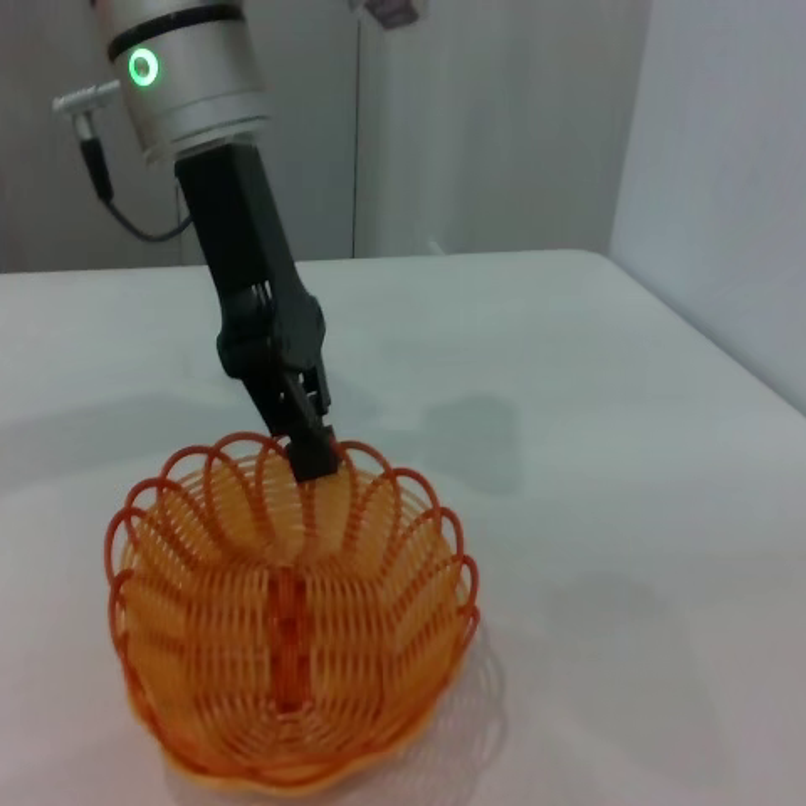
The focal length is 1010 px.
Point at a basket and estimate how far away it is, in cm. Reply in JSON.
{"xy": [294, 620], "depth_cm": 41.7}
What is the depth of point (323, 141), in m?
2.397
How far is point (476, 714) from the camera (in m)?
0.401
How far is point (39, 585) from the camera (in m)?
0.445
